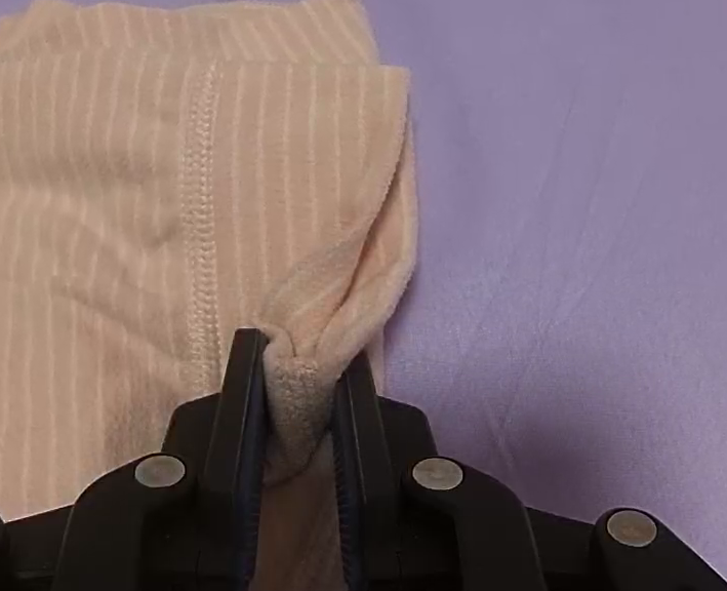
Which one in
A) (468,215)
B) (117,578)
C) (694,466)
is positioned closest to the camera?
(117,578)

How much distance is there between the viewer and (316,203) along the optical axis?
121 mm

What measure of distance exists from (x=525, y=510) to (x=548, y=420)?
39 millimetres

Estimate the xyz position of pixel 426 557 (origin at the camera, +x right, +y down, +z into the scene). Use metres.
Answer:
(0.008, 0.033, 0.075)

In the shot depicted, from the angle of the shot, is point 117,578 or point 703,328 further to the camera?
point 703,328

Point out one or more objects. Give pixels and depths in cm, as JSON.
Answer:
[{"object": "purple flowered bed cover", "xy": [667, 105], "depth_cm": 14.7}]

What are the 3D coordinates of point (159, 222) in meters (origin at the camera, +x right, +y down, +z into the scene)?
(-0.041, -0.014, 0.123)

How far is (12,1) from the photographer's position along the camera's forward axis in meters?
0.194

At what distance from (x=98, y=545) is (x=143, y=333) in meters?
0.057

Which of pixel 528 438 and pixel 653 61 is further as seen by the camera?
pixel 653 61

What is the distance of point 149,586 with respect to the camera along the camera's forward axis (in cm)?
6.5

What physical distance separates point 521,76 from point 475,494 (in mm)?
115

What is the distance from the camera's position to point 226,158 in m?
0.125

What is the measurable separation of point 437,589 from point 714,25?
6.94 inches

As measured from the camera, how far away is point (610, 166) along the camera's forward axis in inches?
5.44

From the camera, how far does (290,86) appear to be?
0.131 m

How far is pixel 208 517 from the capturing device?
0.250ft

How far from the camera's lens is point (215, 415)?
9.5cm
